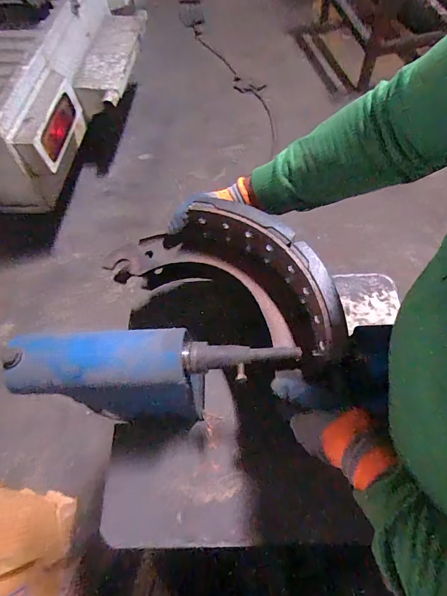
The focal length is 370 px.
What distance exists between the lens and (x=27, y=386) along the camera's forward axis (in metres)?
0.448

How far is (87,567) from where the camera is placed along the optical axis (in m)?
1.092

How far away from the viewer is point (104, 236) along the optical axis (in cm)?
173.0

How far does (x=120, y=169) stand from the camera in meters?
1.774

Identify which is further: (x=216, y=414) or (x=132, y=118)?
(x=132, y=118)

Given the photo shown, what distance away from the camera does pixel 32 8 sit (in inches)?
52.89

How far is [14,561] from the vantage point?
931 mm

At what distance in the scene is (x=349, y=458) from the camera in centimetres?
40.3

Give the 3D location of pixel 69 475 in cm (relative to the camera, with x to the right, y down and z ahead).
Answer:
(-52.0, 59.9, 133.0)

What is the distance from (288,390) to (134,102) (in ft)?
5.476

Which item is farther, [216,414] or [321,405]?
[216,414]

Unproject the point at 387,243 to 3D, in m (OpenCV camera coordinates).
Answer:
(0.602, -0.203, 1.320)

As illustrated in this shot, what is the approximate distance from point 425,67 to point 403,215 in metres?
1.061

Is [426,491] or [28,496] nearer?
[426,491]

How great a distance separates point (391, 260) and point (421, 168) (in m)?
1.000

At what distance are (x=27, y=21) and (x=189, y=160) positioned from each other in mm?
908

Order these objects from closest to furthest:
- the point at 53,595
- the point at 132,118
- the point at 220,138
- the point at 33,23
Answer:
the point at 53,595 → the point at 33,23 → the point at 132,118 → the point at 220,138

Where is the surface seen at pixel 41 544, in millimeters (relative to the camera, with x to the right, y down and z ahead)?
(-466, 631, 1024)

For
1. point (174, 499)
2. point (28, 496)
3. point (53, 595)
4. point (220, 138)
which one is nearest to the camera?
point (174, 499)

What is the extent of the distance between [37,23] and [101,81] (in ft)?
0.914

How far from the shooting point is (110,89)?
59.28 inches

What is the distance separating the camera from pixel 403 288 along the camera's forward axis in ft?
4.250

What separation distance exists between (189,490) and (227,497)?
5.8 cm
